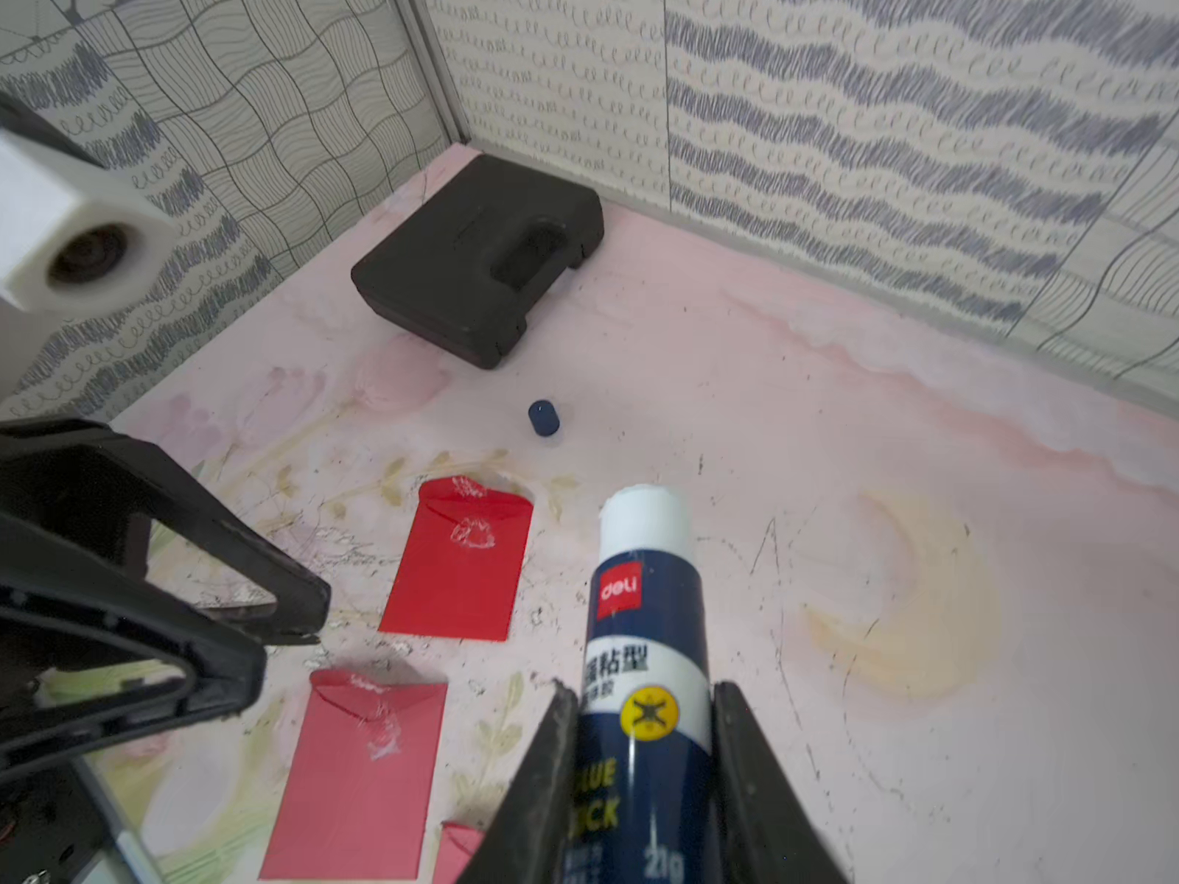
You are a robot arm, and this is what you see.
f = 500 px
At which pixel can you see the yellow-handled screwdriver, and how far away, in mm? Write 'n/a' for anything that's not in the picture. n/a
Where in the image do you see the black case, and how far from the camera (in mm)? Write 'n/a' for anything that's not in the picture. <473, 253>, 527 millimetres
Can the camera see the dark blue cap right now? Yep.
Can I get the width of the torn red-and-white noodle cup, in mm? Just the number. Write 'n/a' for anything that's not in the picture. n/a
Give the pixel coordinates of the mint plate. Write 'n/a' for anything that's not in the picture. n/a
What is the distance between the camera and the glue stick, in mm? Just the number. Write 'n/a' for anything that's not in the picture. 95
